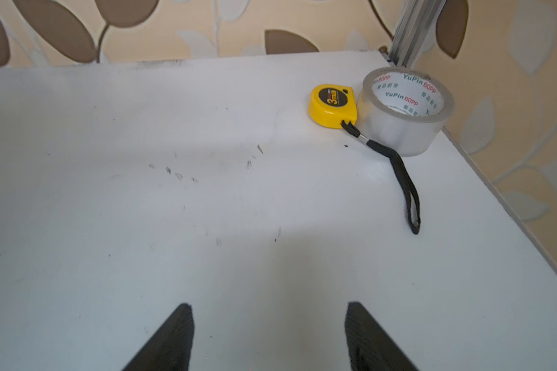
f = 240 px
The depth at the yellow tape measure at (333, 103) is 28.1 centimetres.
The true width of the yellow tape measure at (333, 103) is 5.4 centimetres.
